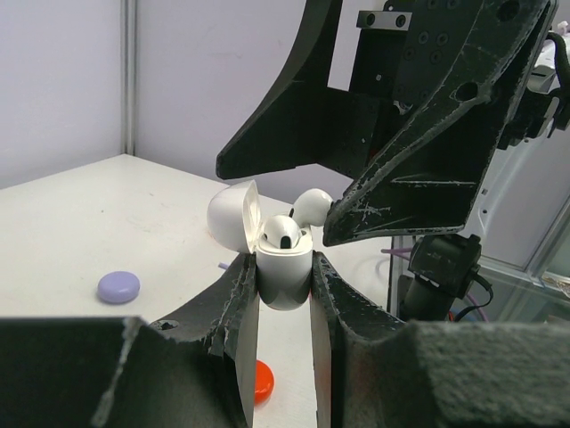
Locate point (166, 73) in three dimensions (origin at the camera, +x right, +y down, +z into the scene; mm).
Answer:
(-290, -349, 843)

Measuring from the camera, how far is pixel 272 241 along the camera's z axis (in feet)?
0.400

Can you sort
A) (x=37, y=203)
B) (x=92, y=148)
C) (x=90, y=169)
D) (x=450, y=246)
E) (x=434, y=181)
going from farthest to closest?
1. (x=92, y=148)
2. (x=90, y=169)
3. (x=37, y=203)
4. (x=450, y=246)
5. (x=434, y=181)

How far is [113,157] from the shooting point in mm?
869

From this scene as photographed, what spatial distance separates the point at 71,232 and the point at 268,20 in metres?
0.564

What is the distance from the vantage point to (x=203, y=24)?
0.776 meters

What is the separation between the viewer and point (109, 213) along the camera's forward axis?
623 millimetres

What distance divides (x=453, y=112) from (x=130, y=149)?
0.944 metres

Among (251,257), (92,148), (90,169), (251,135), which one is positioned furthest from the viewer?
(92,148)

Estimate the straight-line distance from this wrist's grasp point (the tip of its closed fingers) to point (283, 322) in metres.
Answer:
0.337

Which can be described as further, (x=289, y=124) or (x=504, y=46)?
(x=289, y=124)

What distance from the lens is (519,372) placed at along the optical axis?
0.031m

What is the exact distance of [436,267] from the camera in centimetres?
45.8

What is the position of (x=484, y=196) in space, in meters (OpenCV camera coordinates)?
(0.256, -0.027, 0.446)

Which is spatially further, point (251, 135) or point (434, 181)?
point (251, 135)

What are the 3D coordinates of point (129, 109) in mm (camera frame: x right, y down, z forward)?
(-400, -277, 890)

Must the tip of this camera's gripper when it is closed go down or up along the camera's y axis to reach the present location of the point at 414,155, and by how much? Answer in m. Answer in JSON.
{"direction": "up", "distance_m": 0.044}

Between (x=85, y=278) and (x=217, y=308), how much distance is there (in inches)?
17.96

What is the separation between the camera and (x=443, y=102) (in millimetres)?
140

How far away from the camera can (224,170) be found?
0.617 feet

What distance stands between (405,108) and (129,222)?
543mm

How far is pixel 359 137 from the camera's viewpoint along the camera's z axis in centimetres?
20.8

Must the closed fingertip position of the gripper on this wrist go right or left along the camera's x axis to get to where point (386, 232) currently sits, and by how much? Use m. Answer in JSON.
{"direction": "right", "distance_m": 0.043}

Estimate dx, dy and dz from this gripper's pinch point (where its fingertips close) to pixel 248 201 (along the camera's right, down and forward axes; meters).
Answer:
(-0.014, -0.024, -0.020)

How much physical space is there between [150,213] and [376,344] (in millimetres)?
665

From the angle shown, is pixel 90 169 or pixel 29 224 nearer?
pixel 29 224

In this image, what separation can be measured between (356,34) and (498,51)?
63.7 centimetres
